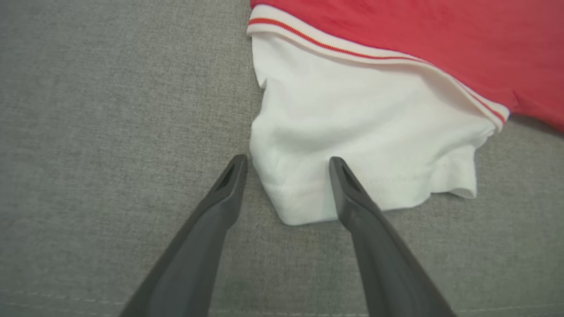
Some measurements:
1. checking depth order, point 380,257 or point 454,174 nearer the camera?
point 380,257
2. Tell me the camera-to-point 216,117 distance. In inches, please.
4.1 inches
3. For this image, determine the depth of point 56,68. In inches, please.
4.1 inches
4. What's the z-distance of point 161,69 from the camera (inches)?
4.3 inches
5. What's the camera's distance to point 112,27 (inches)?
4.6 inches
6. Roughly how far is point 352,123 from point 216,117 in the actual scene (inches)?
2.6 inches
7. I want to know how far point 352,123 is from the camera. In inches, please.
4.0 inches
